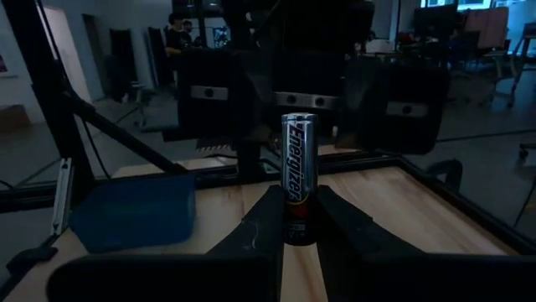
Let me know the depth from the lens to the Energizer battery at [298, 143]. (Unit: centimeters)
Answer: Roughly 10.3 centimeters.
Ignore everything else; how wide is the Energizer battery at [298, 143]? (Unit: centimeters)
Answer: Roughly 1.3 centimeters.
